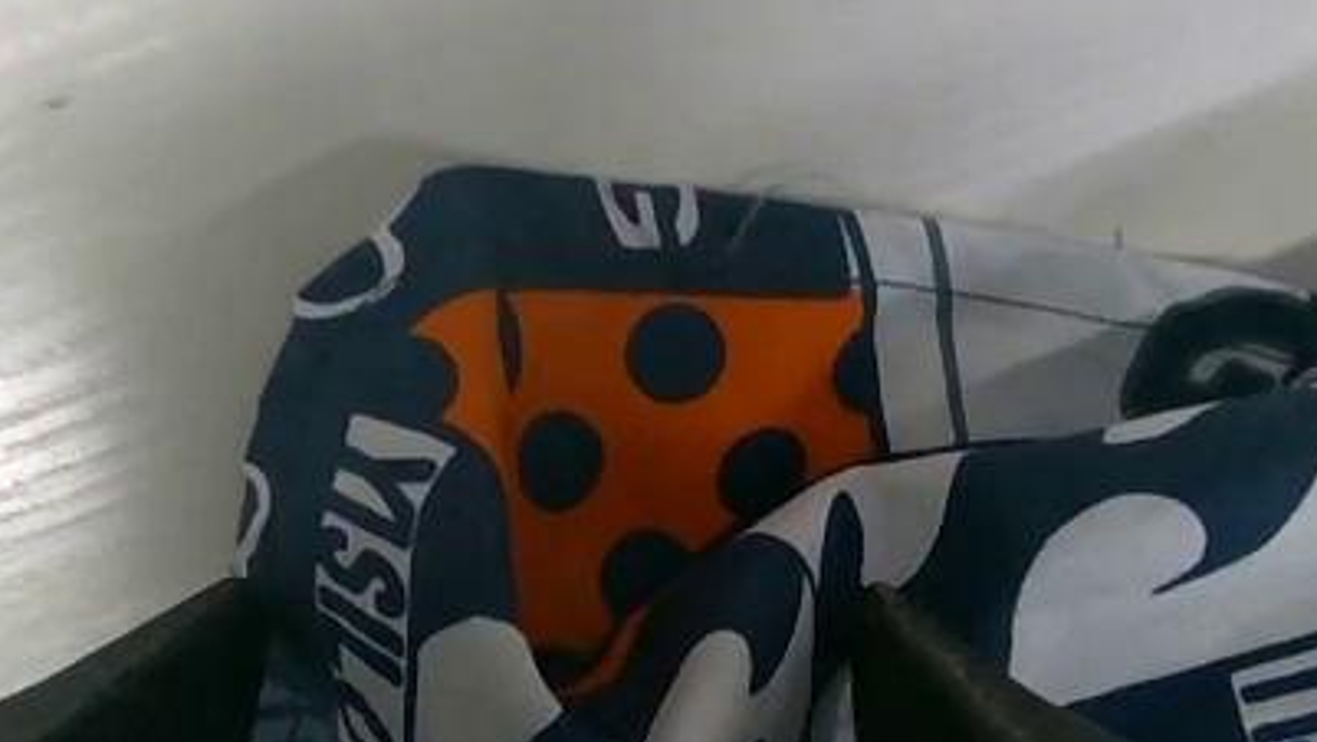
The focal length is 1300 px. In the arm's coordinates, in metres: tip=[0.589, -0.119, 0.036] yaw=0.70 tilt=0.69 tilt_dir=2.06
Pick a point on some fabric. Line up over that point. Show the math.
Fabric: at (596, 444)
Where the gripper would land: (548, 602)
Gap right in the picture ≈ 0.005 m
Gap up in the picture ≈ 0.020 m
Picture right, in the arm's axes = (cos(yaw), sin(yaw)) = (cos(0.70), sin(0.70)) = (0.765, 0.644)
Picture up, in the arm's axes = (-sin(yaw), cos(yaw)) = (-0.644, 0.765)
Move = gap right × picture right + gap up × picture up = 0.005 × (0.765, 0.644) + 0.020 × (-0.644, 0.765) = (-0.009, 0.019) m
Target = tip + move = (0.589, -0.119) + (-0.009, 0.019) = (0.580, -0.100) m
Distance to move = √((-0.009)² + 0.019²) = 0.021 m
Already lined up (within 0.02 m)? 0.021 ≥ 0.02, so no
